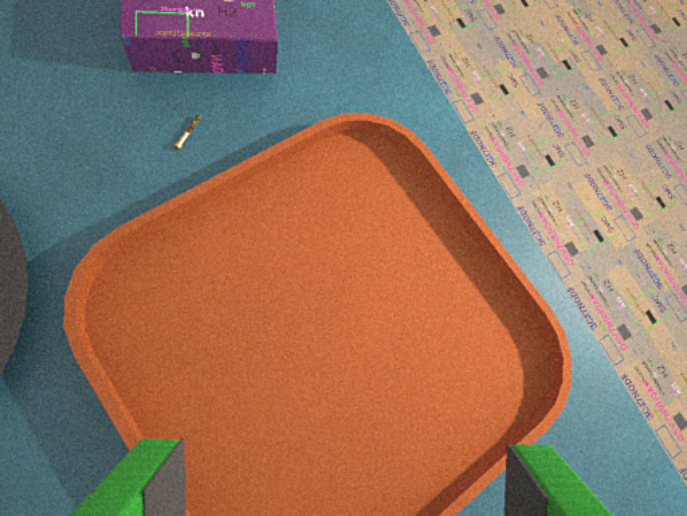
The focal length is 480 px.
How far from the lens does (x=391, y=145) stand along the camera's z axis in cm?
32.1

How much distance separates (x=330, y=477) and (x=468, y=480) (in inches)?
2.94

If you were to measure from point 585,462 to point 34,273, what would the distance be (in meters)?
0.33

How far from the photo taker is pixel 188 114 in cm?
30.5

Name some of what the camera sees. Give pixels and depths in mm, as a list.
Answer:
- tray [321, 332]: 277 mm
- bolt [187, 132]: 298 mm
- box [200, 35]: 286 mm

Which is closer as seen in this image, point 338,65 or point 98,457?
point 98,457

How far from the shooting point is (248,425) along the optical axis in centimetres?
25.6

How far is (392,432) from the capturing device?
0.879ft

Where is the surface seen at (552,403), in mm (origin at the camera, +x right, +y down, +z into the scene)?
(120, 83, 277)

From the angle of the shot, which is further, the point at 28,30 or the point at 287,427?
the point at 28,30

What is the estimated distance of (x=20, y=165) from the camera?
0.28 meters

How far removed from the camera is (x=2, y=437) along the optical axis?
23.8 cm

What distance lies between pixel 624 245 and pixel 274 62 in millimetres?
1031

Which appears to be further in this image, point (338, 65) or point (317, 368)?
point (338, 65)

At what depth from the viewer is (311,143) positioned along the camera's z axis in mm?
307

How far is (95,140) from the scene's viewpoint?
0.951 ft

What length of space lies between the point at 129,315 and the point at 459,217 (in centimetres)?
20.5

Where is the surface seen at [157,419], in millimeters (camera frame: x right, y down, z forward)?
(-96, 83, 249)
